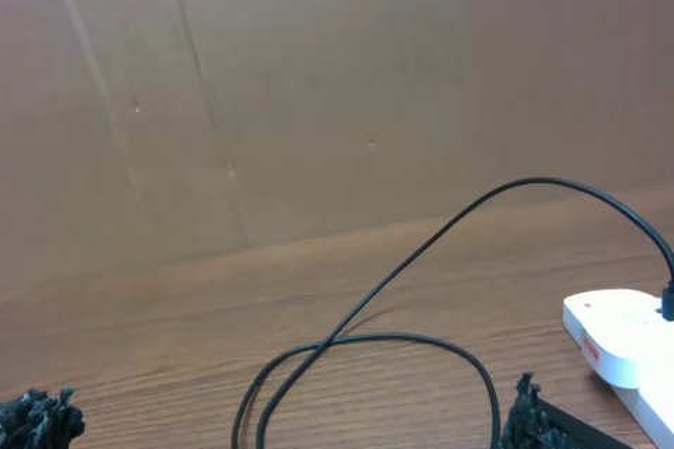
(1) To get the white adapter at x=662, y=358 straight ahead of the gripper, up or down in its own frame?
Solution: Down.
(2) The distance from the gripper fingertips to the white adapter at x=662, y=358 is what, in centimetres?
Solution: About 26.6 centimeters.
